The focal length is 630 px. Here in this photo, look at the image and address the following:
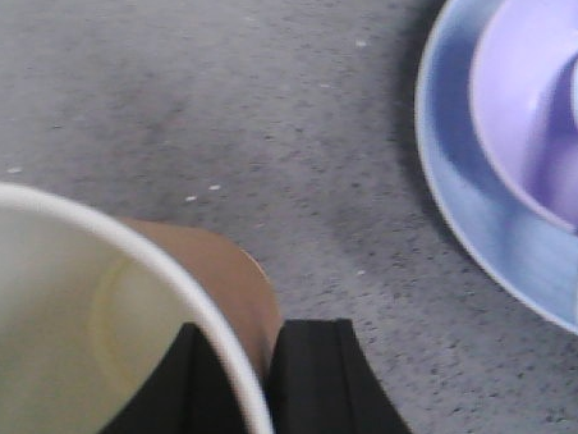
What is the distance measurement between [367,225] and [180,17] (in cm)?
16.8

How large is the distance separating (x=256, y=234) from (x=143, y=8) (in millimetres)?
159

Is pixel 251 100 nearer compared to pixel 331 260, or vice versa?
pixel 331 260

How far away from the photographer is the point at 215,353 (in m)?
0.097

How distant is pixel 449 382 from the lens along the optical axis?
0.295 meters

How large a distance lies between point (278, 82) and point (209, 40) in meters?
0.051

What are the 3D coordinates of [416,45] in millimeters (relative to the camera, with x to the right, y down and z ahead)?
(66, -89, 331)

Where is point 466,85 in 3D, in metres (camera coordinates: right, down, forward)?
(0.080, -0.060, 0.291)

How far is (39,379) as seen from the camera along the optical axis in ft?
0.515

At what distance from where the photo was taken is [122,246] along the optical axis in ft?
0.294

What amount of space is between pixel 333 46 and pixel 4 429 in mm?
258

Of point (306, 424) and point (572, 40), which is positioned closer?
point (306, 424)

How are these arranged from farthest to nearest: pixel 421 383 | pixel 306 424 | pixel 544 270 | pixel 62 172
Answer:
pixel 62 172
pixel 421 383
pixel 544 270
pixel 306 424

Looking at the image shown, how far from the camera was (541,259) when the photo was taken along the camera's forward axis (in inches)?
10.95

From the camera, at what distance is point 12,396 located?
0.494 ft

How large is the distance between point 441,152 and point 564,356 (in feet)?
0.345

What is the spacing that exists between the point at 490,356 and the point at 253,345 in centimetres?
21.5

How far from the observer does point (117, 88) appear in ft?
1.207

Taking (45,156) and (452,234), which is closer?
(452,234)

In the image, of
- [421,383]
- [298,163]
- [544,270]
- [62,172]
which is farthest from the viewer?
[62,172]

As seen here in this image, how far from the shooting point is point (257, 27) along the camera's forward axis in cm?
35.6

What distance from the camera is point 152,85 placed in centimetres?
36.3

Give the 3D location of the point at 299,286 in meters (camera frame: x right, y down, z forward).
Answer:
(0.005, 0.035, 0.319)
